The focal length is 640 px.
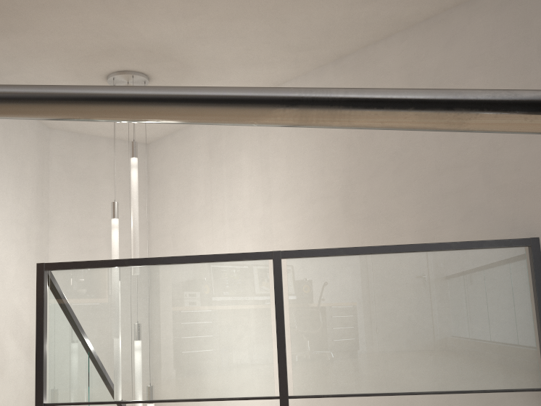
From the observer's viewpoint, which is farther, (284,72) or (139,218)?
(139,218)

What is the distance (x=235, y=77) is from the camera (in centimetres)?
570

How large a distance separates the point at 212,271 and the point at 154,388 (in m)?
0.80

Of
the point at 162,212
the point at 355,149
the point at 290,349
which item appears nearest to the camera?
the point at 355,149

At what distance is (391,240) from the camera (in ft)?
16.0

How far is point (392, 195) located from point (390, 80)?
0.89 m

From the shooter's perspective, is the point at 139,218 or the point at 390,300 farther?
the point at 139,218

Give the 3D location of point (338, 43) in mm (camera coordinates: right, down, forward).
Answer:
(532, -1257, 5118)

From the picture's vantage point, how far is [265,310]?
157 inches

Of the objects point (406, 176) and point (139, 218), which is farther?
point (139, 218)

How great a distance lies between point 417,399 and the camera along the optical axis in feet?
15.1

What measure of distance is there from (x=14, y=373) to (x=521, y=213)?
443 cm

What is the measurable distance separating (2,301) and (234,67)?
9.42ft

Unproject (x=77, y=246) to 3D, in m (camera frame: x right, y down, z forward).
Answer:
(-2.08, 0.47, 6.84)

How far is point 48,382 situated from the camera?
4.10 m

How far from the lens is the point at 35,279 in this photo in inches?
246

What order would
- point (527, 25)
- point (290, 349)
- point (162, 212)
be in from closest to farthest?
point (527, 25) < point (290, 349) < point (162, 212)

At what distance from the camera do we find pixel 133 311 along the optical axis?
4.04 metres

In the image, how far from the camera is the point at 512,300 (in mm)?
3923

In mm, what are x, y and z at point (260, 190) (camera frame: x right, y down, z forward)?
(-93, -115, 6045)

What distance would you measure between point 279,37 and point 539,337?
9.12 feet

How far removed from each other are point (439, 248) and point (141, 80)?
2.99 m

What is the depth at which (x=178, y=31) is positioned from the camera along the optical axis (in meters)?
4.74
